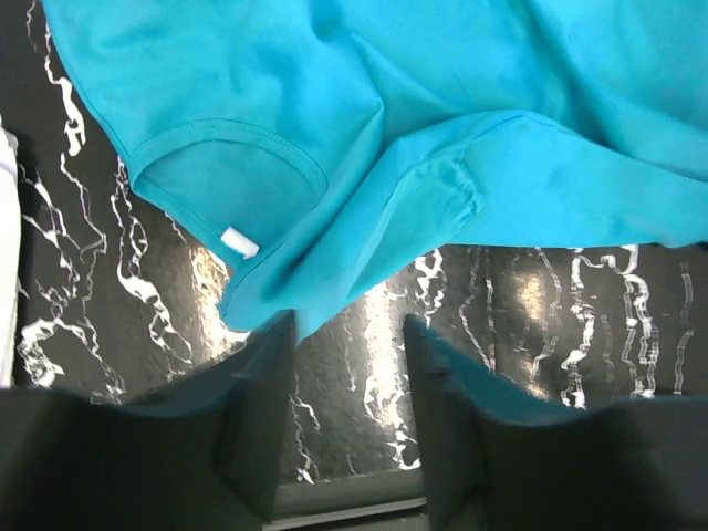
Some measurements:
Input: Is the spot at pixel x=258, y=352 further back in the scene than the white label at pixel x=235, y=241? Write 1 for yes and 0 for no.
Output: 0
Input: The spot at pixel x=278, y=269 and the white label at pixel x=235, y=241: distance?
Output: Around 4.8 cm.
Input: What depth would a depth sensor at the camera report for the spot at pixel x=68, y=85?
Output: Looks like 29.7 cm.
